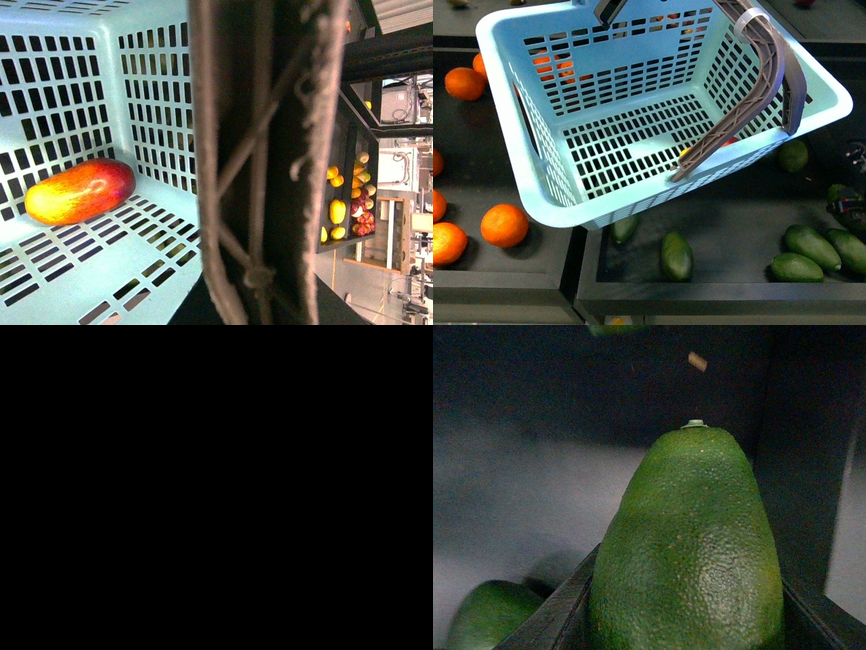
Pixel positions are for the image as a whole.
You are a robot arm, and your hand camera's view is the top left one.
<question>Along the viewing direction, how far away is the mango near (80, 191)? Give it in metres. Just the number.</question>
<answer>0.27</answer>
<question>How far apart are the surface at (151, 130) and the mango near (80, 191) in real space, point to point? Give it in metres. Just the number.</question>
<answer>0.10</answer>
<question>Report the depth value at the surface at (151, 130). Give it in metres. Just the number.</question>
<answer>0.31</answer>
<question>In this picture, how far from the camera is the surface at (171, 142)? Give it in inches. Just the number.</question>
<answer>12</answer>
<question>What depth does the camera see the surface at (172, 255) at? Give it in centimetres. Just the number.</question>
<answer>26</answer>
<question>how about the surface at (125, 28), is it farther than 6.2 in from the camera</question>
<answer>yes</answer>
